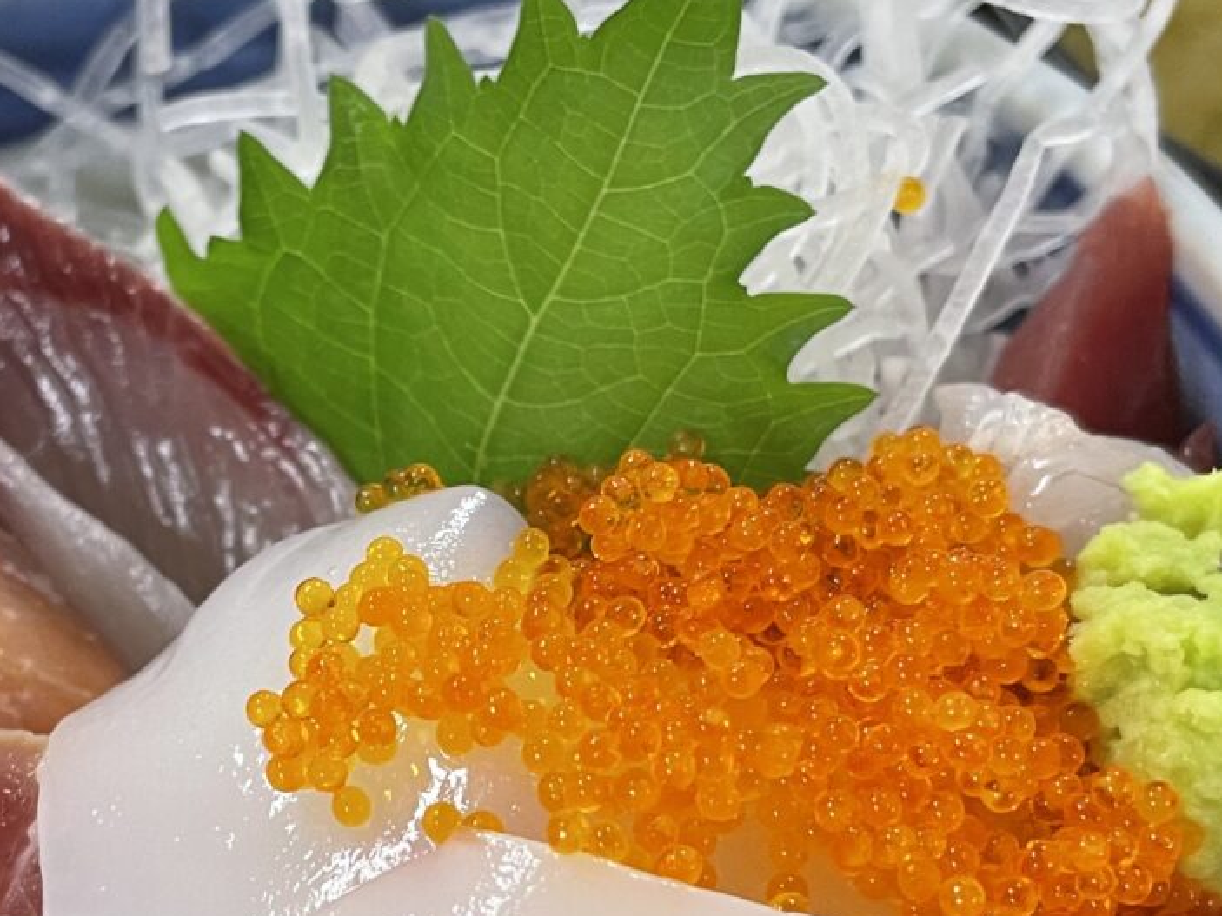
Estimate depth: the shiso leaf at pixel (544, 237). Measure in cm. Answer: 22.0 centimeters
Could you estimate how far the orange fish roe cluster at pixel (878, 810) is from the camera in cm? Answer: 18.9 centimeters
